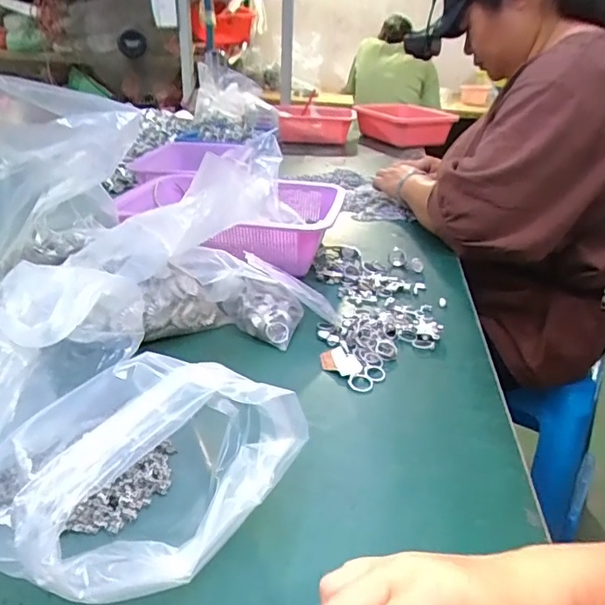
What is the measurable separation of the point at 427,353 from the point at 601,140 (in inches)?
15.01

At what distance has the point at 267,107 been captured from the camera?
1.467 metres

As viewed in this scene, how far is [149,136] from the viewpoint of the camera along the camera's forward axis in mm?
1290

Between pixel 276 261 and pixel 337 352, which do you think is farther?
pixel 276 261

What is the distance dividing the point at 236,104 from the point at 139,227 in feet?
3.460

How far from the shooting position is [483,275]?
2.634 feet

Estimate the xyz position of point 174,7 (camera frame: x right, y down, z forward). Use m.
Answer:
(-0.411, -0.948, 1.652)

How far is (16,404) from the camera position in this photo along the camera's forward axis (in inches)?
14.69

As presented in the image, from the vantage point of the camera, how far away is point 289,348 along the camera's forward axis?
1.723ft

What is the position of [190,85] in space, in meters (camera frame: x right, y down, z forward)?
(-0.374, -0.723, 1.712)

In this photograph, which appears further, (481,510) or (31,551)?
(481,510)

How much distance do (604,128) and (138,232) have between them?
0.570m

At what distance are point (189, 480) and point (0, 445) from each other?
0.134 meters

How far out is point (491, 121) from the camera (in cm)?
67.8

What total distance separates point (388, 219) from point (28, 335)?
648mm

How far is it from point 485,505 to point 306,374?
7.59 inches

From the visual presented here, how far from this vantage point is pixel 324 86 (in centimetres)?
270.5

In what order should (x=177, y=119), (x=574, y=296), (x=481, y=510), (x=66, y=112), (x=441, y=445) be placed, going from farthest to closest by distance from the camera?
(x=177, y=119)
(x=574, y=296)
(x=66, y=112)
(x=441, y=445)
(x=481, y=510)

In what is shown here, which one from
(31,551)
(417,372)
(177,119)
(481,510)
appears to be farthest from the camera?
(177,119)

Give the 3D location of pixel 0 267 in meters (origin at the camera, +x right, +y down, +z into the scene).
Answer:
(-0.345, -0.039, 0.587)

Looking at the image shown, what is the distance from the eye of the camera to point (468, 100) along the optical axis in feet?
6.103

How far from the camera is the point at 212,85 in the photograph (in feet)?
4.754

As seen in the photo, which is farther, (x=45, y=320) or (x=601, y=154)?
(x=601, y=154)
